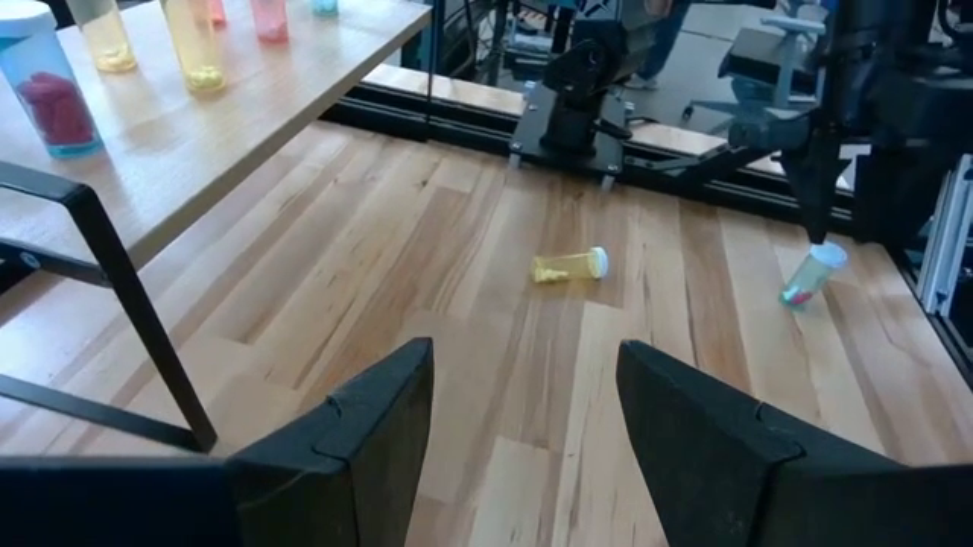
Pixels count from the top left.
Q: Sweeping the gripper from the image's right edge toward its left edge, which object does it meet first, the yellow bottle @ (570,266) or the greenish bottle @ (811,280)?
A: the greenish bottle
Q: Were this image turned on its side counterclockwise, would the greenish bottle @ (811,280) be shown above or below the yellow bottle @ (570,266)?
A: above
